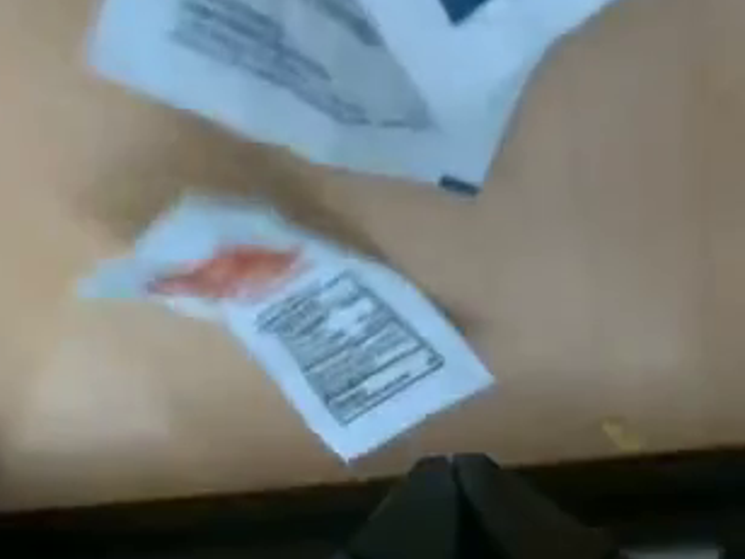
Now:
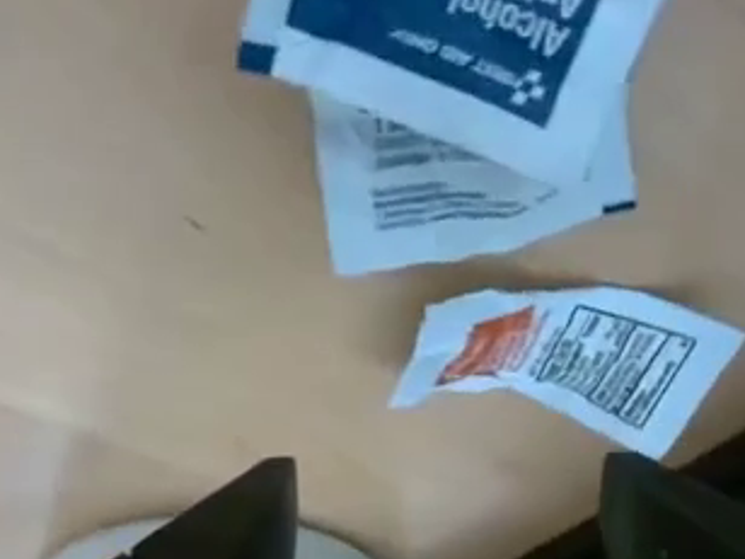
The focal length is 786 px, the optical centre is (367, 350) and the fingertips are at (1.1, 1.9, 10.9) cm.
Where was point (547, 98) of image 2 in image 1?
out of view
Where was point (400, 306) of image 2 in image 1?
[149, 164]
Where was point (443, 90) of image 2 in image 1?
out of view
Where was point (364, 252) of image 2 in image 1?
[137, 55]
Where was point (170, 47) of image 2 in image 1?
out of view
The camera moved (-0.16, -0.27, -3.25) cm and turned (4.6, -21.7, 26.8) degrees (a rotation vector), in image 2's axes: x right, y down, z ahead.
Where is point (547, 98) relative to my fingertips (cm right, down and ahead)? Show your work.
Match in image 1: out of view, so can't triangulate
Depth by eye ~ 10.7 cm
Right of the camera = (x - centre x) * depth / focal length = (547 - 367) * 10.7 / 786 = 2.5 cm
Down from the camera = (y - centre y) * depth / focal length = (98 - 350) * 10.7 / 786 = -3.4 cm
From the fingertips = (right, down, depth) - fingertips = (2.5, -3.4, 10.7) - (1.1, 1.9, 10.9) = (1.4, -5.3, -0.2) cm
Between the fingers? no
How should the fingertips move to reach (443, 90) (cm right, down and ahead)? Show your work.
Match in image 1: out of view, so can't triangulate
Depth by eye ~ 10.5 cm
Right of the camera = (x - centre x) * depth / focal length = (443 - 367) * 10.5 / 786 = 1.0 cm
Down from the camera = (y - centre y) * depth / focal length = (90 - 350) * 10.5 / 786 = -3.5 cm
From the fingertips = (right, down, depth) - fingertips = (1.0, -3.5, 10.5) - (1.1, 1.9, 10.9) = (-0.1, -5.4, -0.4) cm
Between the fingers? no
